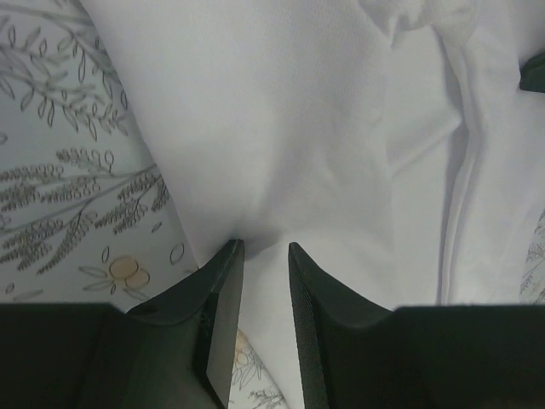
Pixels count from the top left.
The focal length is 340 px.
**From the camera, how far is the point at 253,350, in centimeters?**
approximately 18.3 cm

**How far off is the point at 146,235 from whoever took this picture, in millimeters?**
approximately 131 mm

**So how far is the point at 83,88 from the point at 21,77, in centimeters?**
approximately 1.6 cm

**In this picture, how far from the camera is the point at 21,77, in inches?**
approximately 3.8 in

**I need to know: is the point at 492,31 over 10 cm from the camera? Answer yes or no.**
yes

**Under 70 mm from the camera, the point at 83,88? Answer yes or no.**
no

